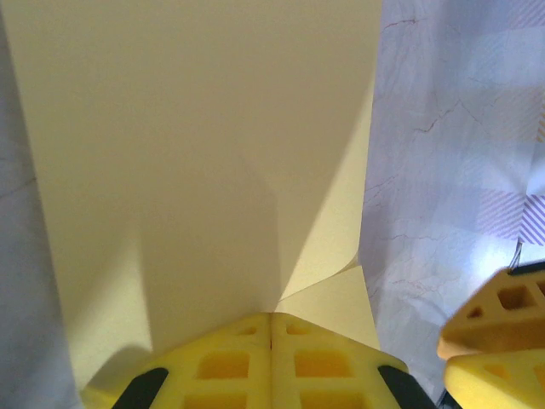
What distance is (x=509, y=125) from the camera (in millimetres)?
320

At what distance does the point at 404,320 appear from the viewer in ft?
0.62

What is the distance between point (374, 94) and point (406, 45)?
3.2 cm

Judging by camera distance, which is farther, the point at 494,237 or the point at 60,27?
the point at 494,237

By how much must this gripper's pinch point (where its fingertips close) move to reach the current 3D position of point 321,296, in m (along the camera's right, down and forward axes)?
(0.018, -0.004, 0.022)

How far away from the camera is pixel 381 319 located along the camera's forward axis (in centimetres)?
16.2

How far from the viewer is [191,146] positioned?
0.07 m

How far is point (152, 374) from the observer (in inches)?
2.42

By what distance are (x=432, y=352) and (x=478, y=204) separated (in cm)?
12.6

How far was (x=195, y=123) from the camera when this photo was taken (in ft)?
0.22

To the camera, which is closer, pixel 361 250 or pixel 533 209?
pixel 361 250

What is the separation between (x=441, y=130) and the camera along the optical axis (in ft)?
0.59

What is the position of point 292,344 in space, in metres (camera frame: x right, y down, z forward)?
(0.005, 0.030, 0.072)

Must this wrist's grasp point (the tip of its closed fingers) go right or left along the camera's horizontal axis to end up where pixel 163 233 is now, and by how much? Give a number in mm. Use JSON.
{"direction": "left", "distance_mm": 22}

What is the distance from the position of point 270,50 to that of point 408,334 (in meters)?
0.18

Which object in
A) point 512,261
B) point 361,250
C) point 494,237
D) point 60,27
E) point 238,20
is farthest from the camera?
point 512,261

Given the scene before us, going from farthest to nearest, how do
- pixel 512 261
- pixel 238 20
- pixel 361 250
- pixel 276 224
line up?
pixel 512 261 → pixel 361 250 → pixel 276 224 → pixel 238 20

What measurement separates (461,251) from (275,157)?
9.28 inches

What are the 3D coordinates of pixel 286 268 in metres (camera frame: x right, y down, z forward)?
(0.006, 0.019, 0.098)

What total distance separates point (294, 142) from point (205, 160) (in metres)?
0.03

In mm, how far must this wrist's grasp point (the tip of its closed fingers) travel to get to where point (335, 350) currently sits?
26

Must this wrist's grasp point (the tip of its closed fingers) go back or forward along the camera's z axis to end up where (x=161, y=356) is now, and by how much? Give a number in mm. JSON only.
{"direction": "back", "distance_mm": 25}

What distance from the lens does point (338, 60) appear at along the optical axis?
9.9 cm

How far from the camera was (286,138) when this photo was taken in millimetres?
88

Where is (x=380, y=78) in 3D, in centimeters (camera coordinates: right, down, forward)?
(4.1, -4.6, 12.1)

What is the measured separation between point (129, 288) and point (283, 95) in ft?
0.19

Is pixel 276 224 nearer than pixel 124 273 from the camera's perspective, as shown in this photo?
No
